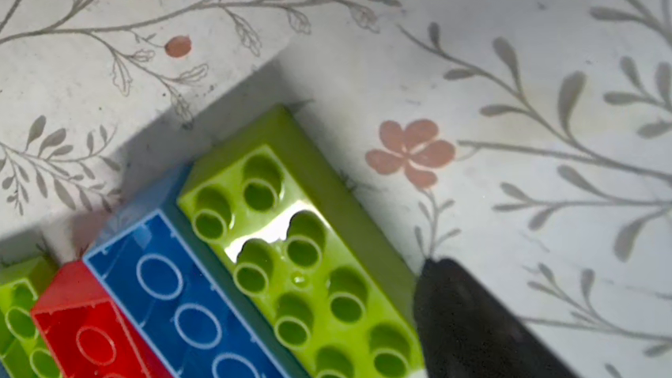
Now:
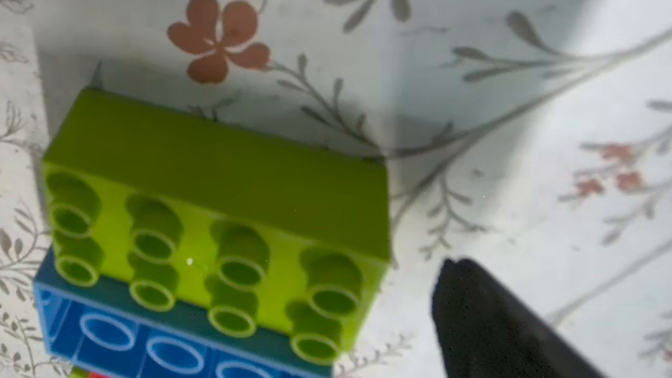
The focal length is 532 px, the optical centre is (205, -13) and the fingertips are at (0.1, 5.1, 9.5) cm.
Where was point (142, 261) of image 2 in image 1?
[274, 254]
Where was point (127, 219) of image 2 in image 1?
[286, 221]
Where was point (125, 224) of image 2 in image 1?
[283, 222]
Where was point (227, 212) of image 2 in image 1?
[361, 265]
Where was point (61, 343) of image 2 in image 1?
[102, 260]
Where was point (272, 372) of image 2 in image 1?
out of view
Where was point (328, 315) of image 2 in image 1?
[369, 372]
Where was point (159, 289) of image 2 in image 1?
[263, 279]
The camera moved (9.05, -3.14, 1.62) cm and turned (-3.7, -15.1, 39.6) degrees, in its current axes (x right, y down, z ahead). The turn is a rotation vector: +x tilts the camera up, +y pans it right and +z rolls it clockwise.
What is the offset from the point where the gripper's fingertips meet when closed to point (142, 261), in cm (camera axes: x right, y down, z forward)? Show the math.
Match in image 1: (274, 254)
Lens distortion: small
Corrected for the turn = (274, 254) rotated by (3.7, 15.1, -39.6) degrees = (573, 80)
Parallax in x = 573 - 142 = 431 px
Pixels from centre = 573 - 205 = 368 px
Depth = (focal length * move right - pixels from centre * move ahead) / parallax = (532 * 9.05 - 368 * 1.62) / 431 = (4814.6 - 596.16) / 431 = 4218.44 / 431 = 9.8 cm
Right of the camera ≈ -1.1 cm
Down from the camera ≈ 4.7 cm
From the fingertips = (right, down, depth) - fingertips = (-1.1, 4.7, 9.8) - (0.1, 5.1, 9.5) = (-1.2, -0.4, 0.3) cm
Is that point where the fingertips would close? yes
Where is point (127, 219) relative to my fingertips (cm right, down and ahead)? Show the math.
Match in image 1: (286, 221)
Lens distortion: small
Corrected for the turn = (286, 221) rotated by (3.7, 15.1, -39.6) degrees = (561, 44)
Parallax in x = 561 - 127 = 434 px
Pixels from centre = 561 - 205 = 356 px
Depth = (focal length * move right - pixels from centre * move ahead) / parallax = (532 * 9.05 - 356 * 1.62) / 434 = (4814.6 - 576.72) / 434 = 4237.88 / 434 = 9.8 cm
Right of the camera ≈ -1.4 cm
Down from the camera ≈ 4.0 cm
From the fingertips = (right, down, depth) - fingertips = (-1.4, 4.0, 9.8) - (0.1, 5.1, 9.5) = (-1.5, -1.1, 0.3) cm
Is that point where the fingertips would close? maybe
